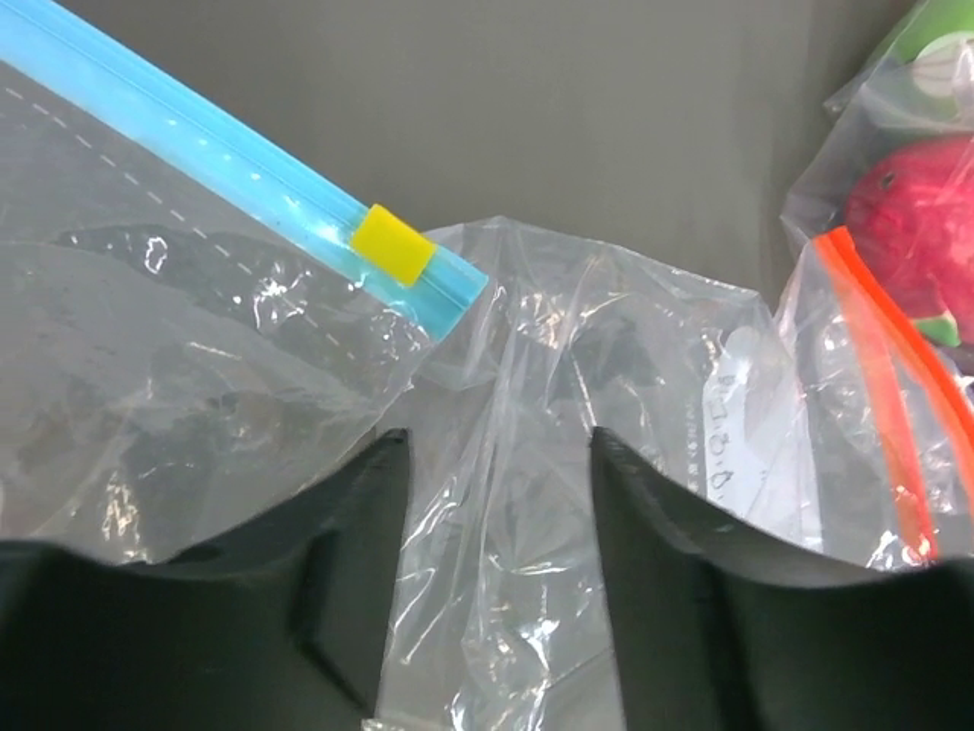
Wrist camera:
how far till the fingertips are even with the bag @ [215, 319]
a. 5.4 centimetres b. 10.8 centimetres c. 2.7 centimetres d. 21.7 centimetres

a

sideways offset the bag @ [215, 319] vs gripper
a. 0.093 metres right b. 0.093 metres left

b

